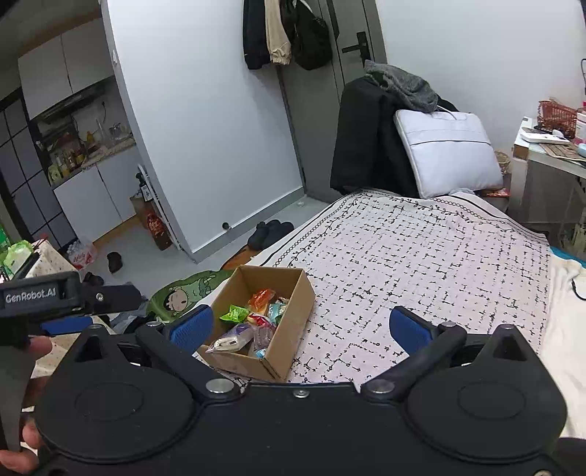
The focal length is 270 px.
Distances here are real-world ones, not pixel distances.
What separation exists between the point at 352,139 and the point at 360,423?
2.686ft

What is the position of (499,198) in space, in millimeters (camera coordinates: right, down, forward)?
(664, -143, 731)

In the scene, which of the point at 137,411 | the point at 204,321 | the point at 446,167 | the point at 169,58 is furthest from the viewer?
the point at 169,58

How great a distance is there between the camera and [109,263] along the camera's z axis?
1.641 metres

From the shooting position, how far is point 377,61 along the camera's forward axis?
1.012 metres

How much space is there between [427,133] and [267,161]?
1.151 metres

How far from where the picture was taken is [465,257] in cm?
52.7

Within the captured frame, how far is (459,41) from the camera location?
0.688m

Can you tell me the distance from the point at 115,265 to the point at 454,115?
216.2 centimetres

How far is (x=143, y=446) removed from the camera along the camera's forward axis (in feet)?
0.106

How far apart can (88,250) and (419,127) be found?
248.3 centimetres

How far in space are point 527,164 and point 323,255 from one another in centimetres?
56.4

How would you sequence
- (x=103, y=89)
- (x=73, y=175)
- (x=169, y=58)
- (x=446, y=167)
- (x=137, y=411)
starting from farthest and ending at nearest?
(x=103, y=89) > (x=73, y=175) > (x=169, y=58) > (x=446, y=167) > (x=137, y=411)

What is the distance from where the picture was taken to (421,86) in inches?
29.26

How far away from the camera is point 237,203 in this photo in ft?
5.364

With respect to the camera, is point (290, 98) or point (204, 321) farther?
point (290, 98)

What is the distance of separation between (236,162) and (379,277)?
1.249 m

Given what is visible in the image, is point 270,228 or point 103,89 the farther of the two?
point 103,89

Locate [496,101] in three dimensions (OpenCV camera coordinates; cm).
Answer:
(71.7, -51.4, 71.7)

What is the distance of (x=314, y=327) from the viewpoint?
0.496 meters

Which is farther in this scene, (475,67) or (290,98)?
(290,98)

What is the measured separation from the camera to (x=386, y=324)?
458 mm

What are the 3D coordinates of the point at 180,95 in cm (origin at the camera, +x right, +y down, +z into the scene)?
(-62.8, -75.5, 117.5)
